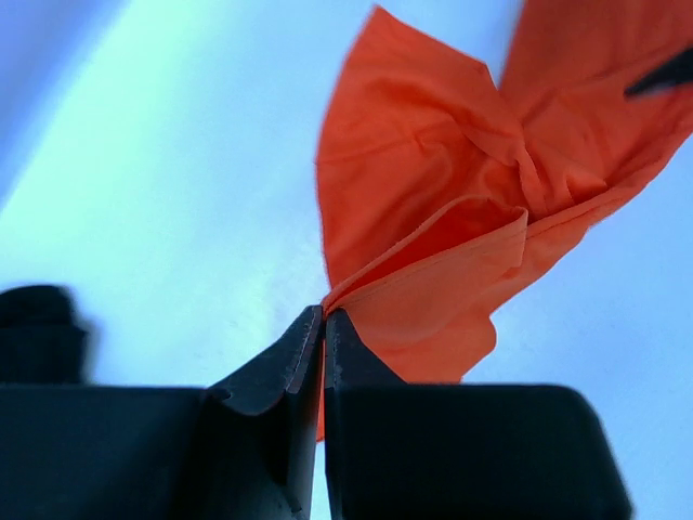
**Question:** Measure how much further back the spot at pixel (x=25, y=239) is relative to the spot at pixel (x=602, y=33). Measure in meters.
**Answer:** about 0.06 meters

**Question:** What's the distance to the spot at pixel (x=119, y=23) from the camera position in meters?
**Answer:** about 0.37 meters

**Question:** distance the spot at pixel (x=197, y=115) and the spot at pixel (x=126, y=361)
Measure in meters.
**Answer:** about 0.24 meters

**Question:** Can you tell how far the spot at pixel (x=343, y=165) is from the camera in meters?
**Answer:** about 0.36 meters

**Question:** Check whether the distance from the camera to the spot at pixel (x=197, y=115) is below 0.6 meters. True or false?
**Answer:** true

**Question:** What's the depth of the spot at pixel (x=270, y=72) in this frame in meters?
**Answer:** about 0.36 meters

